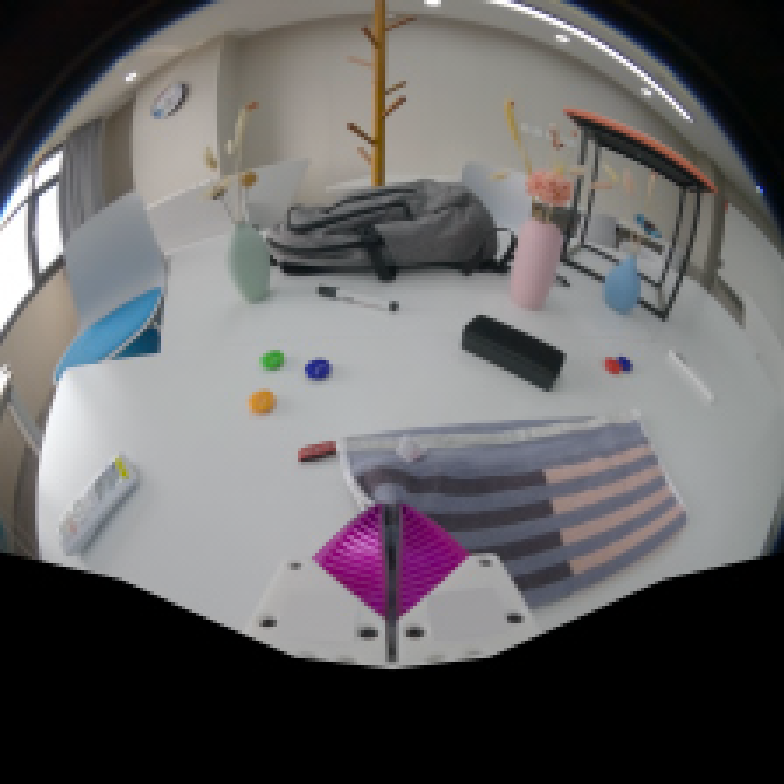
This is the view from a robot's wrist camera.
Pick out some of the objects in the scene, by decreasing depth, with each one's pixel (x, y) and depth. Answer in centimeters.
1. blue and white chair: [502, 190]; 121.2 cm
2. gray backpack: [421, 222]; 48.9 cm
3. blue vase: [621, 285]; 46.9 cm
4. green vase: [250, 257]; 42.3 cm
5. pink vase: [537, 250]; 40.0 cm
6. black rectangular case: [484, 337]; 35.7 cm
7. green round button: [271, 362]; 35.3 cm
8. blue round button: [316, 372]; 34.2 cm
9. orange round button: [260, 400]; 30.5 cm
10. striped cloth: [565, 505]; 22.2 cm

